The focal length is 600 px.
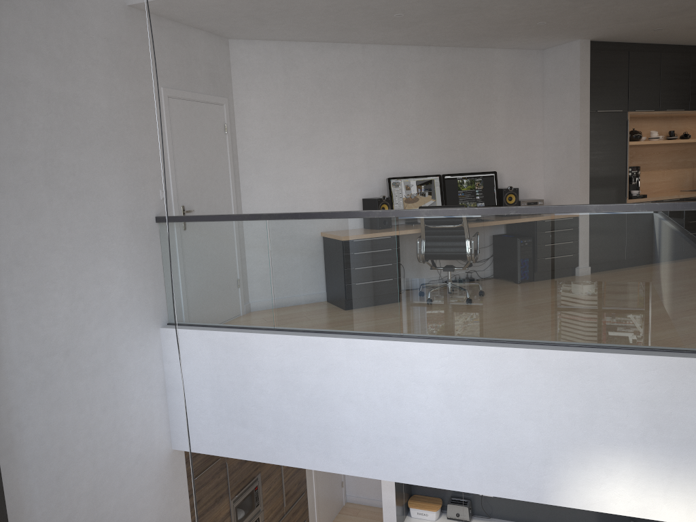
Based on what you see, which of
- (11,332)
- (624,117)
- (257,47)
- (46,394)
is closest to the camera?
(11,332)

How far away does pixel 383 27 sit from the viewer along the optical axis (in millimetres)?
5692

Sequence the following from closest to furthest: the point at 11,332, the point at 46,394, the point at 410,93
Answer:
the point at 11,332 < the point at 46,394 < the point at 410,93

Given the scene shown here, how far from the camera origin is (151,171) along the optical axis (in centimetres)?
481

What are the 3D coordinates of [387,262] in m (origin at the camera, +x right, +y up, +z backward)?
(0.27, -0.01, -4.21)

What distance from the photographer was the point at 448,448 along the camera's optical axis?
13.6 feet

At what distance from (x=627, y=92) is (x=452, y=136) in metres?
2.18

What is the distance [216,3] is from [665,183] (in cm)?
666

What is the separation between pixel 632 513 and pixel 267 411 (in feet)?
8.49

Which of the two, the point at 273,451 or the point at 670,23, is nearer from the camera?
the point at 273,451

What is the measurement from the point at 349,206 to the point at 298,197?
59 cm

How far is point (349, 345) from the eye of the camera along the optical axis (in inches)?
169

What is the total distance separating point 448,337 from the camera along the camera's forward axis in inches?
163

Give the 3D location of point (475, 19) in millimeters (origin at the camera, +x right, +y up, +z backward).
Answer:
(1177, 2232, -5568)

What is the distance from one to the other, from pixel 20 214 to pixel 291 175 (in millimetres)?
2968

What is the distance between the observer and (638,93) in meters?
7.20

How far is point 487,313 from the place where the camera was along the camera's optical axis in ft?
13.1

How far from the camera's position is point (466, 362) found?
13.1 ft

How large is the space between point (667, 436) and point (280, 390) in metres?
2.61

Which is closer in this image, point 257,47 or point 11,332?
point 11,332

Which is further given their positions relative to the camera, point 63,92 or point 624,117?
point 624,117

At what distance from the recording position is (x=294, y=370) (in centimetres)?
450

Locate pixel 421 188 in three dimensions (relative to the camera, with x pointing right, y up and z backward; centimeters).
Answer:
(81, 80, -670)
